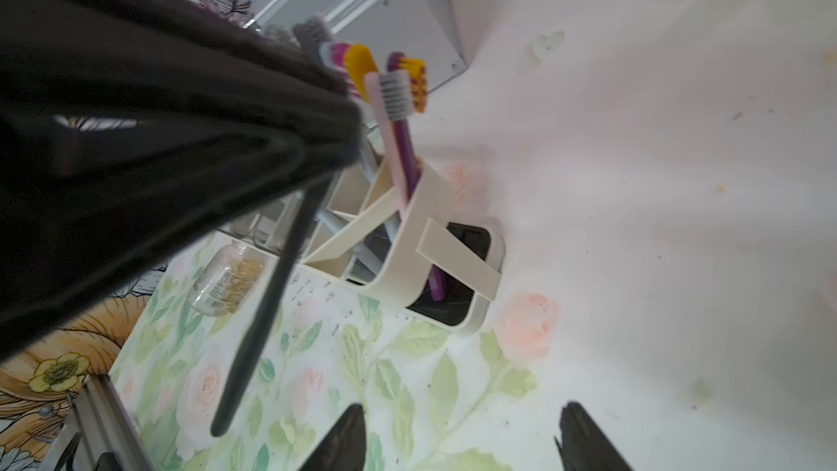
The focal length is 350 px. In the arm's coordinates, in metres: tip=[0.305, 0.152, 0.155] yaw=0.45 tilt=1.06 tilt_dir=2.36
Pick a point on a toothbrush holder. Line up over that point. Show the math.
Toothbrush holder: at (436, 205)
Spot straight below the gripper: (589, 423)
Error right in the image ≈ -0.052 m
Error up in the image ≈ 0.105 m
Image right, in the arm's axes = (cos(yaw), sin(yaw)) = (cos(0.45), sin(0.45)) = (0.900, 0.435)
Image up, in the arm's axes = (-sin(yaw), cos(yaw)) = (-0.435, 0.900)
Move = error right * image right + error up * image up = -0.052 * (0.900, 0.435) + 0.105 * (-0.435, 0.900) = (-0.092, 0.072) m
New position = tip + move = (0.305, 0.152) + (-0.092, 0.072) = (0.213, 0.224) m
Length of the move = sqrt((-0.092)^2 + 0.072^2) = 0.117 m
Already lined up (within 0.02 m)? 0.117 >= 0.02, so no
